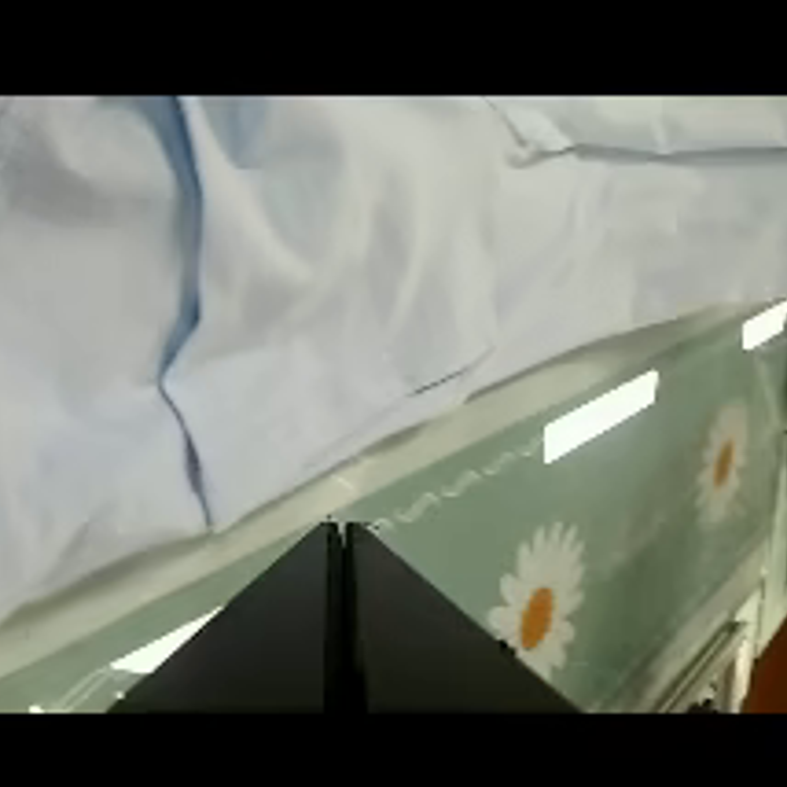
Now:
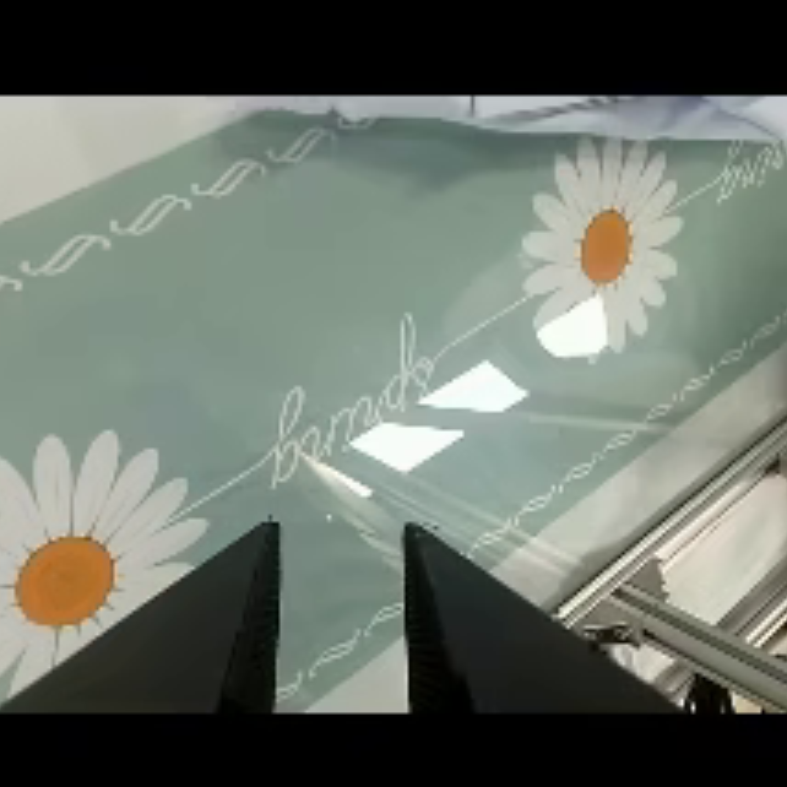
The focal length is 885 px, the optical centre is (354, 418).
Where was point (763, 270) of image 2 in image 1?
[622, 634]
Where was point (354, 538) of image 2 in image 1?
out of view
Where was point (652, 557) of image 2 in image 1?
out of view
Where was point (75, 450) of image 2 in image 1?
out of view
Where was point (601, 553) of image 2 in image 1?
out of view
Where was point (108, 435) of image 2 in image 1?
out of view
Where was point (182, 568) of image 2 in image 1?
out of view
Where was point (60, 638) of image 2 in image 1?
out of view
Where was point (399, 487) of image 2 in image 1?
out of view
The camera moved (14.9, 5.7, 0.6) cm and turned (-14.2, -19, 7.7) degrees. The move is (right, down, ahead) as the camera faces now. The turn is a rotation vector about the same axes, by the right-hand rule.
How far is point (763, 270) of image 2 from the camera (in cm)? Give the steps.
In image 1: (622, 634)
Lens distortion: small
Corrected for the turn = (622, 634) rotated by (14.2, 19, -7.7) degrees = (998, 362)
Parallax in x = 998 - 763 = 235 px
Pixels from centre = 998 - 354 = 644 px
Depth = (focal length * move right - pixels from centre * move ahead) / parallax = (885 * 14.9 - 644 * 0.6) / 235 = (13186.5 - 386.4) / 235 = 12800.1 / 235 = 54.5 cm
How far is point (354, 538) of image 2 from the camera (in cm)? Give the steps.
In image 1: out of view, so can't triangulate
Depth by eye: about 41.7 cm
